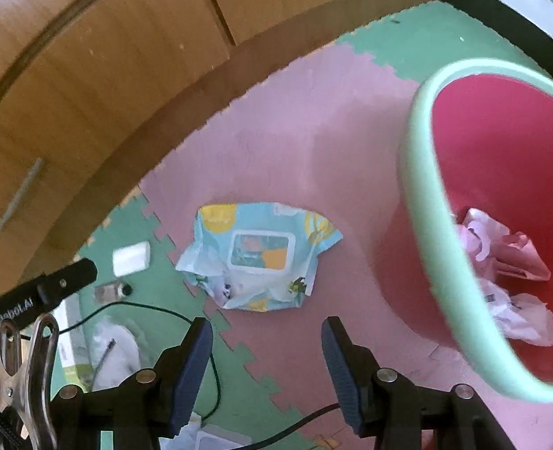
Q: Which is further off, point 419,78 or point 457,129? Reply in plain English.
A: Point 419,78, it's more distant.
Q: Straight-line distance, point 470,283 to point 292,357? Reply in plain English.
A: ~29.2 cm
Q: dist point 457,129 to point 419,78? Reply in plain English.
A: ~34.2 cm
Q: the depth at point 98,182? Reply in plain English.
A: Looks like 41.3 cm.
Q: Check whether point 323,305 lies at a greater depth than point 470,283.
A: Yep.
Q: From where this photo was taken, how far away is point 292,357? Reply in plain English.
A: 33.2 cm or so.
